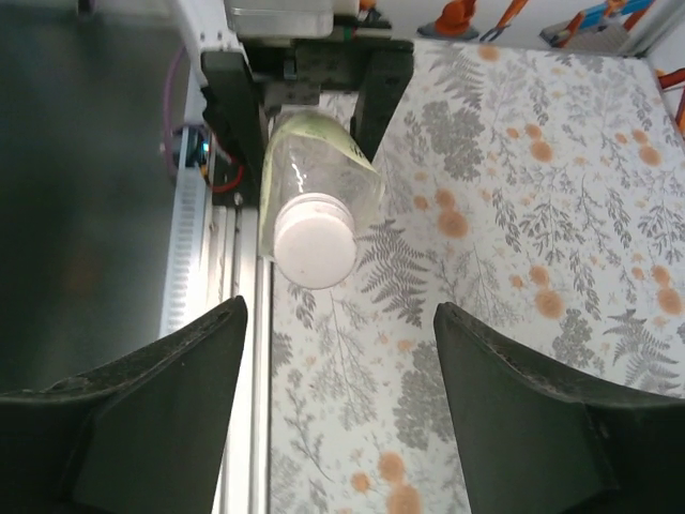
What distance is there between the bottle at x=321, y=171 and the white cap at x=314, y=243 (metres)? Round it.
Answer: 0.04
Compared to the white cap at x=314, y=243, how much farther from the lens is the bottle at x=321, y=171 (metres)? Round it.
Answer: 0.03
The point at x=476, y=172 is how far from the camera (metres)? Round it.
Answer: 0.65
